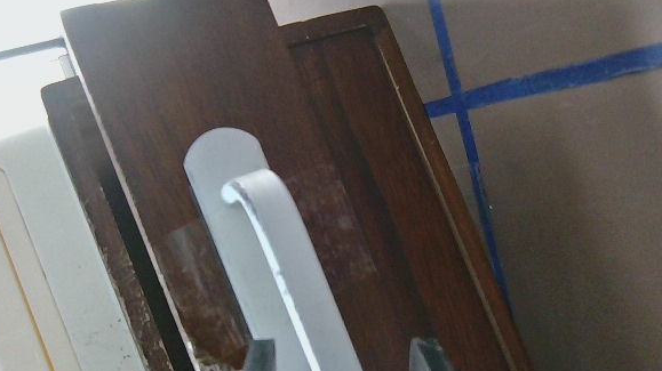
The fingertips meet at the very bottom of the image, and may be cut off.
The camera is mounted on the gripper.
### In order to align with the white handle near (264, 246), should the arm translate left or right?
[1] left
[2] right
1

### the depth at the white handle?
[1] 15.4 centimetres
[2] 31.5 centimetres
[3] 22.0 centimetres
[4] 10.8 centimetres
1

